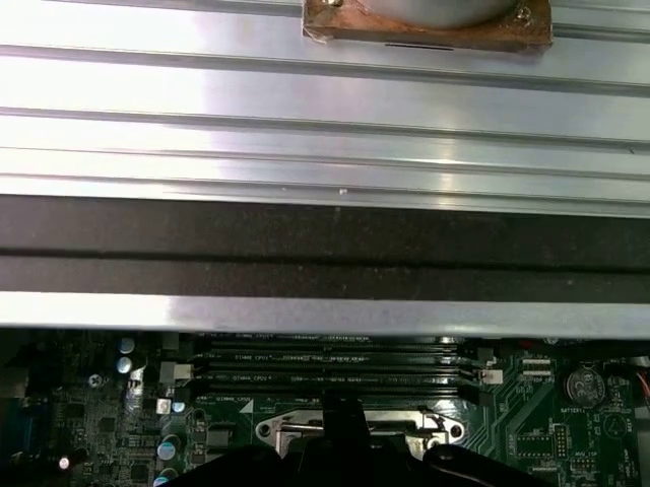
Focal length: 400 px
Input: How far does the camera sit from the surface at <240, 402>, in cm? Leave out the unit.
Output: 19.5
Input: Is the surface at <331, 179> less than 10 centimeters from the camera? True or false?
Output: False
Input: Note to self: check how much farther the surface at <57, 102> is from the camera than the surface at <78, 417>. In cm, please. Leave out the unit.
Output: 4.6
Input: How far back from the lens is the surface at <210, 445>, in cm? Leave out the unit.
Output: 18.5
